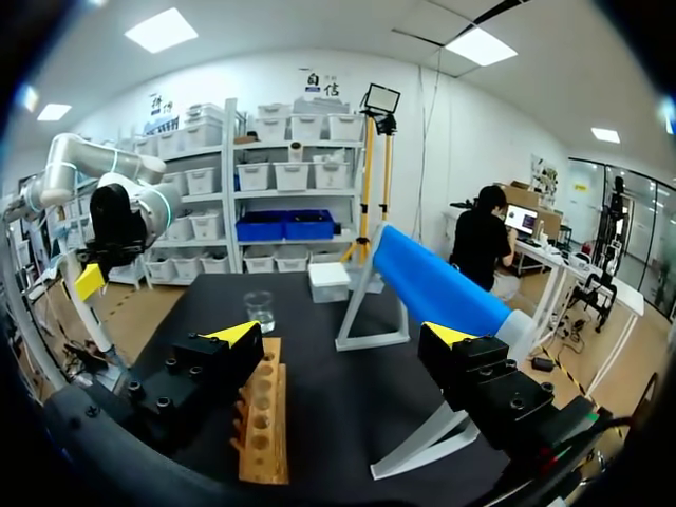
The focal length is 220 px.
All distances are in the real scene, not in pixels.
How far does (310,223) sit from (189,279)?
1403 mm

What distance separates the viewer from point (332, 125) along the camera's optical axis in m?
1.658

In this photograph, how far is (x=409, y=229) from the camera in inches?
104.07

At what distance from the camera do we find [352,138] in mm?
1733

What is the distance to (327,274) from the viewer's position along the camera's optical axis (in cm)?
64.2

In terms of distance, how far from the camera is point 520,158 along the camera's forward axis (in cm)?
261.6

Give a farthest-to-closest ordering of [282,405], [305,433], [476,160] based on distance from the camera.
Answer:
[476,160], [282,405], [305,433]

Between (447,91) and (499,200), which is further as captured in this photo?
(447,91)

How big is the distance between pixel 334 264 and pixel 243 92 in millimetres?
2311

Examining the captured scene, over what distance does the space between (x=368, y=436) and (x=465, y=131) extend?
3221 millimetres

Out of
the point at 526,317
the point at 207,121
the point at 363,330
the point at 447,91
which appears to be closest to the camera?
the point at 526,317

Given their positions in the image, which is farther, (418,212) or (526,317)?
(418,212)

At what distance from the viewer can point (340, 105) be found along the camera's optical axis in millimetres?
2042

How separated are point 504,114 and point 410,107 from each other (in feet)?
5.918

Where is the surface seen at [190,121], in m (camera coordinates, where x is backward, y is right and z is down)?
(-1.412, -1.354, -1.113)

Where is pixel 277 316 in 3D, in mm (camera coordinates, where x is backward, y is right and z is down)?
(-540, -168, 180)

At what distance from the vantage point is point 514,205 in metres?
1.591

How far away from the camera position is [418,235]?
2.682m

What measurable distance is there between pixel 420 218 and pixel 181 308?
2584 mm

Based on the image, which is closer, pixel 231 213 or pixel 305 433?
pixel 305 433

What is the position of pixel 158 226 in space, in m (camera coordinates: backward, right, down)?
(-0.291, -0.321, -0.035)

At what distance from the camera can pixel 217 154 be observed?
1.965 meters

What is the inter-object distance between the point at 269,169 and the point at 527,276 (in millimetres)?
3505
